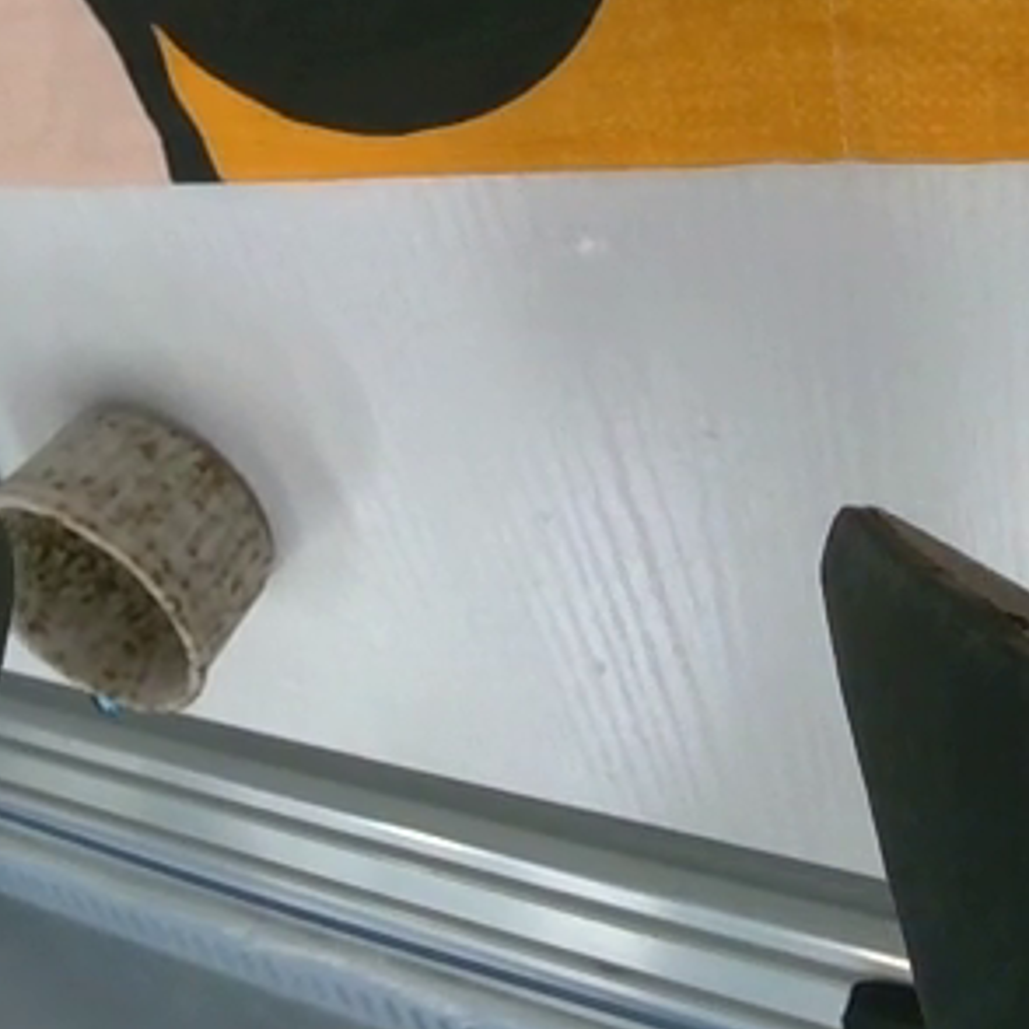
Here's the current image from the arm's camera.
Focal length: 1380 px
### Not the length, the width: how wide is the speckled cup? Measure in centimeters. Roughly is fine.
About 6 cm.

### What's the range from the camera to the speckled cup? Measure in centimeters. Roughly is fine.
About 31 cm.

